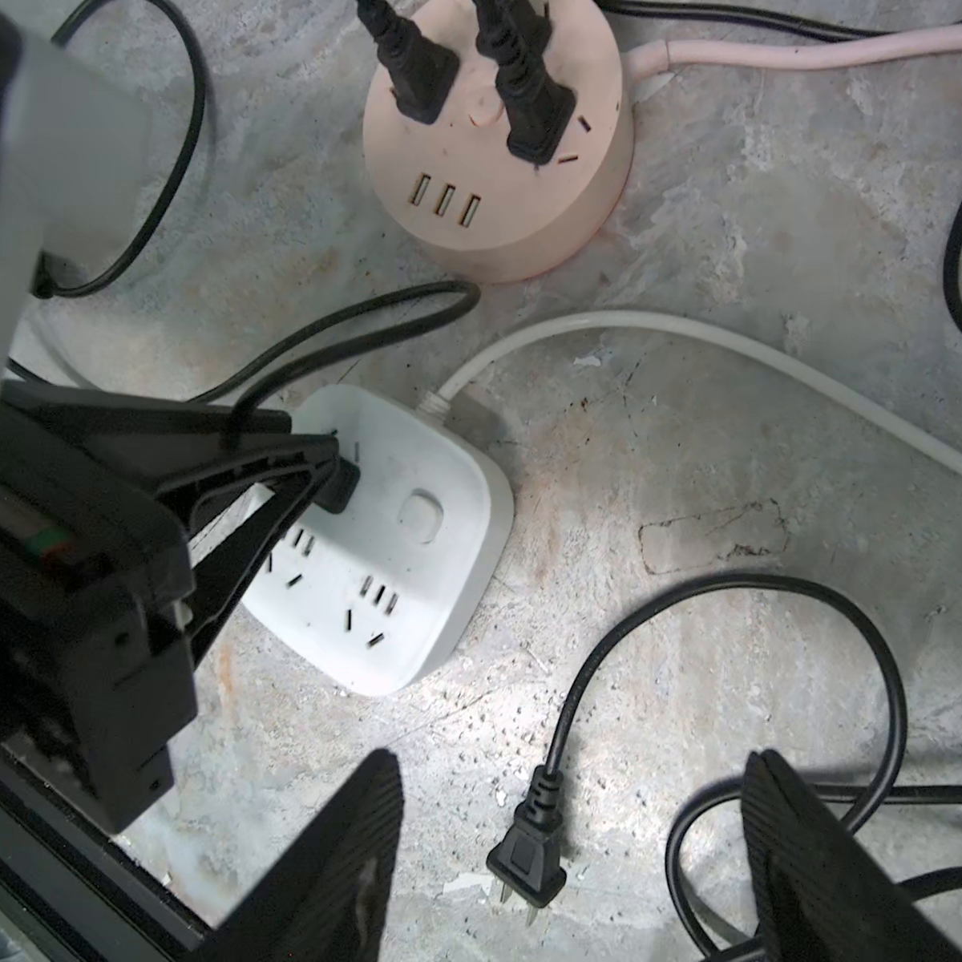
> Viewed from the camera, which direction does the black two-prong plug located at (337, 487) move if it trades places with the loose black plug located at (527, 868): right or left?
right
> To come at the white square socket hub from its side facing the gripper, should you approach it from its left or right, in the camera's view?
right
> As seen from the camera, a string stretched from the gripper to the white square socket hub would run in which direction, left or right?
left
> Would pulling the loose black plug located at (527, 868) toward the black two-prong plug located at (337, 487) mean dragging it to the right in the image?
no
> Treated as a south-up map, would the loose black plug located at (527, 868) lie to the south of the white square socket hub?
no
